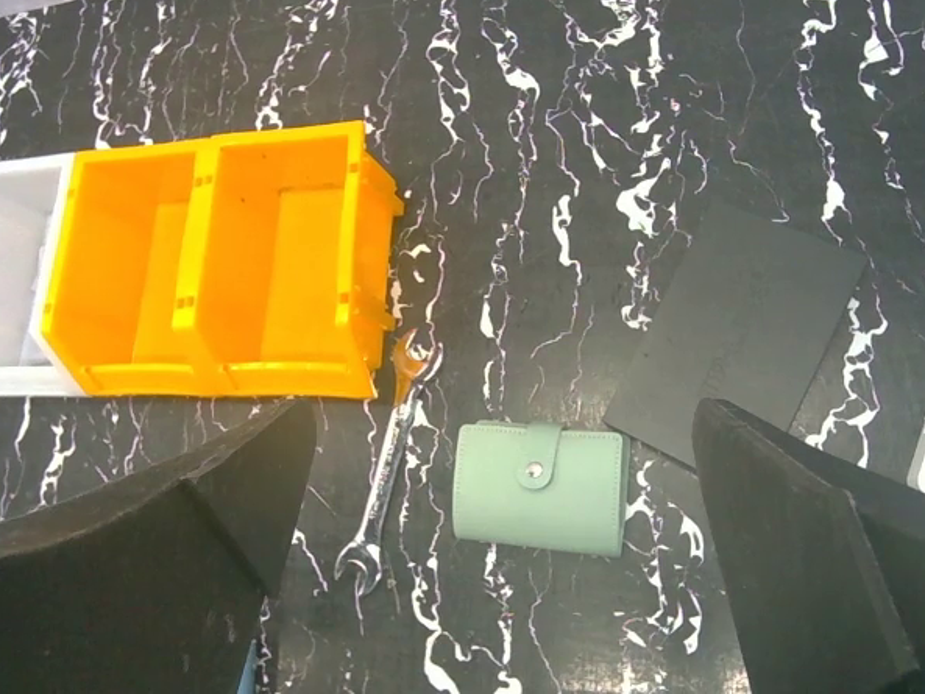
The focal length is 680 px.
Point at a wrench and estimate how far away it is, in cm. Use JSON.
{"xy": [415, 365], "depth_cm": 47.9}
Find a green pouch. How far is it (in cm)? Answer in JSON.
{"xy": [540, 474], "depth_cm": 41.1}
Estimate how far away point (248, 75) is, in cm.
58.6
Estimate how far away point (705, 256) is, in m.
0.425
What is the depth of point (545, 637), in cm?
42.0
